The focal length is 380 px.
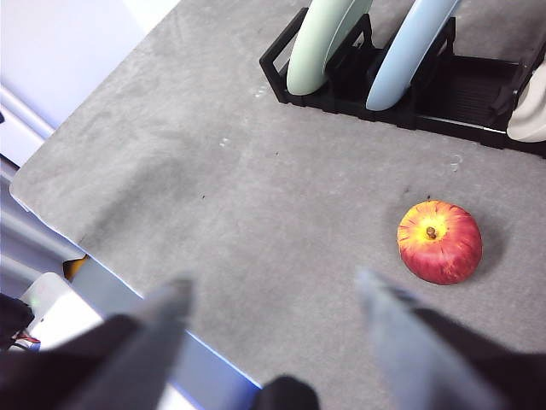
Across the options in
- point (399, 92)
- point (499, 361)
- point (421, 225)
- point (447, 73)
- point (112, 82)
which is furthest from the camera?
point (112, 82)

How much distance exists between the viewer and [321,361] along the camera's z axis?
0.37m

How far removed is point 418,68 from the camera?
1.351ft

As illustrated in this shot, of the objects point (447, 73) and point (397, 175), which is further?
point (447, 73)

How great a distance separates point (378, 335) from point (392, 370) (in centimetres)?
1.1

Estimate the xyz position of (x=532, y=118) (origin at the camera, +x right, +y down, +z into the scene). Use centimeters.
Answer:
(25.1, -8.5, 38.3)

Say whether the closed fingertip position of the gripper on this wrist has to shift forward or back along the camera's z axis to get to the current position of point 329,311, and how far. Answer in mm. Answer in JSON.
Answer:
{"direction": "forward", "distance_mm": 258}

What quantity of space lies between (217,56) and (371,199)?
18.58 inches

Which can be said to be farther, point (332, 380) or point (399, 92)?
point (399, 92)

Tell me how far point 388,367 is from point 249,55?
683 mm

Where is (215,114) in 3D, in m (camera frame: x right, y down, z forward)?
(-0.109, -0.152, 0.651)

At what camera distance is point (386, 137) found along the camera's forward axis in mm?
483

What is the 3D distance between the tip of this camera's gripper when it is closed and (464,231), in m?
0.24

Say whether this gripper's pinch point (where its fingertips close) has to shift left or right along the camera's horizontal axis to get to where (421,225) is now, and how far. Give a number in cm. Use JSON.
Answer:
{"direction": "right", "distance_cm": 12.4}

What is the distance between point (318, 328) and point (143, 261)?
0.885 ft

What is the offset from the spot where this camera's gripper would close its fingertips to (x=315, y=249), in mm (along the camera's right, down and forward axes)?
(40, 26, 301)

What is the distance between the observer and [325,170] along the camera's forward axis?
49.2 centimetres

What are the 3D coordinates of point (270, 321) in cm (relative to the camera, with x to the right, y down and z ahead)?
(-1.0, 12.5, 41.0)

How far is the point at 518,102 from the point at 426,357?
0.41 m

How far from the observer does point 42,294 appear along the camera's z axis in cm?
55.6

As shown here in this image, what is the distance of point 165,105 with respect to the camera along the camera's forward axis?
723mm

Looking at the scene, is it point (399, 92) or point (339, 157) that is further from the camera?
point (339, 157)

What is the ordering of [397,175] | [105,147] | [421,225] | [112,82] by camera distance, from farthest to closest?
[112,82]
[105,147]
[397,175]
[421,225]

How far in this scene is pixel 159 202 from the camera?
58.2cm

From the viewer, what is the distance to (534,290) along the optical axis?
0.33 m

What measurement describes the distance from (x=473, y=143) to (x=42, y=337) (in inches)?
23.19

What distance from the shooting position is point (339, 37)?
0.47 m
